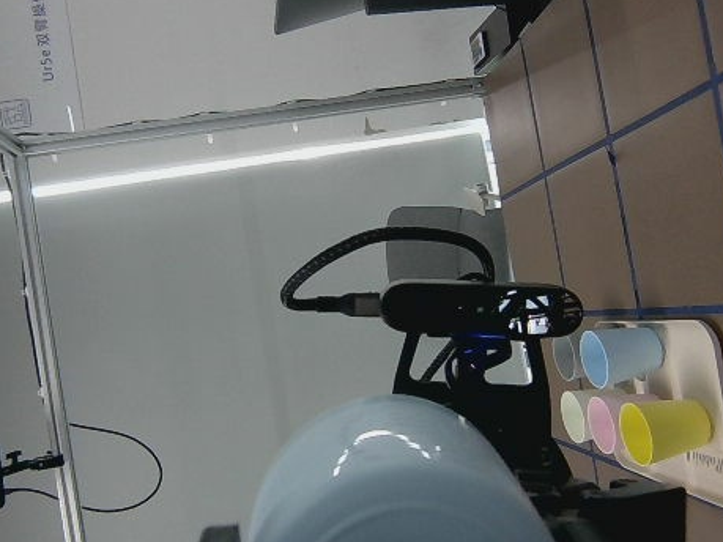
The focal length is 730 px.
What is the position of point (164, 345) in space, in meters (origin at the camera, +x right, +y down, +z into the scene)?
(-0.631, 0.240, 2.328)

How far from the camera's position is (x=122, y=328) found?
2.32m

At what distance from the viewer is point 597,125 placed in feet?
3.41

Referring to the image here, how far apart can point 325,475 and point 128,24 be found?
2.77 m

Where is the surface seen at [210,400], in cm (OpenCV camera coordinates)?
(-48.6, 41.8, 233.1)

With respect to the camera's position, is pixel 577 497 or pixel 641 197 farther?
pixel 641 197

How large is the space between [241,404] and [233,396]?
3.6 cm

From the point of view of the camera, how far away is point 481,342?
0.32 metres

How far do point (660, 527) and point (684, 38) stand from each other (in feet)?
2.39

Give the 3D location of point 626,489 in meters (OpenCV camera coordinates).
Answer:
(0.083, 0.068, 0.229)

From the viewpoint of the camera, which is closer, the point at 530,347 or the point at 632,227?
the point at 530,347

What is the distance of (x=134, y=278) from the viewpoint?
2329 millimetres

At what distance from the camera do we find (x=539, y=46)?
3.906 feet

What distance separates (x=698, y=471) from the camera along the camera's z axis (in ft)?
2.97

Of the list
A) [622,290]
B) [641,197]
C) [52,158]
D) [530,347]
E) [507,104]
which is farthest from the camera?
[52,158]

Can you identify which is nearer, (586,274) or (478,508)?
(478,508)

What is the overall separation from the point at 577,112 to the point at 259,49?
179.4 cm

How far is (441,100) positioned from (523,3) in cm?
28.6

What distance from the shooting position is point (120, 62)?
260.9 centimetres

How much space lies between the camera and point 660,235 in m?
0.92

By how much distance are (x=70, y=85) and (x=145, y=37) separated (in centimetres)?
31.9

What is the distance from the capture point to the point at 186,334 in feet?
7.66

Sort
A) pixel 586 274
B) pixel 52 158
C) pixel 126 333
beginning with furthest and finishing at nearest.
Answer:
pixel 126 333, pixel 52 158, pixel 586 274
